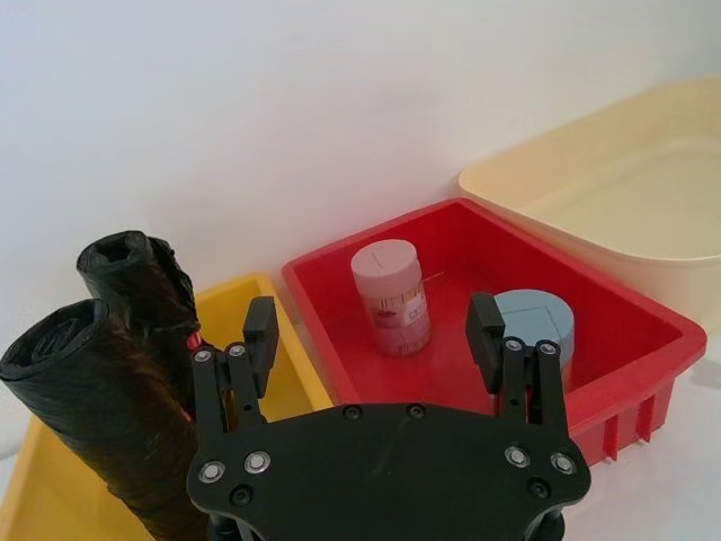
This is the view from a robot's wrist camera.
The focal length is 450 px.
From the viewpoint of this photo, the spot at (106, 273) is 24 cm away.
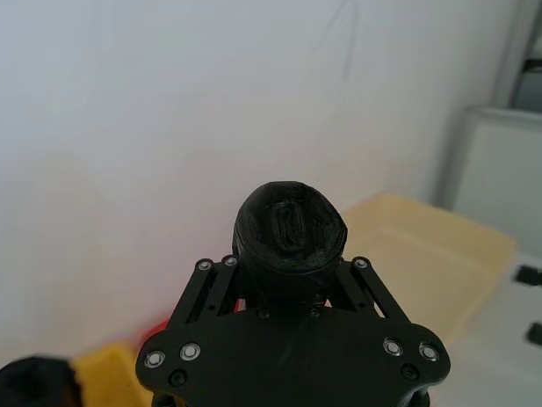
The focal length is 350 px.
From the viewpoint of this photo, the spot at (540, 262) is 79 cm away.
